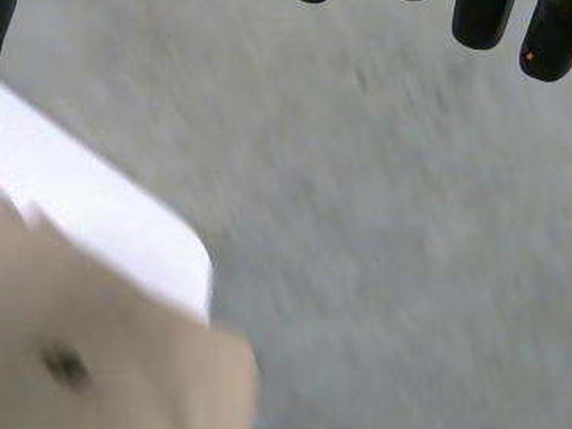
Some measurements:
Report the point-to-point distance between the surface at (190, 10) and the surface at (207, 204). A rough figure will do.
That's roughly 177 mm.

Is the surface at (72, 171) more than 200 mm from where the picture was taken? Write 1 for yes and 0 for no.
1

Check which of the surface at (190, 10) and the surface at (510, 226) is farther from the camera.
That would be the surface at (510, 226).

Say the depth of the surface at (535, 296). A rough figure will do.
Roughly 646 mm from the viewpoint.

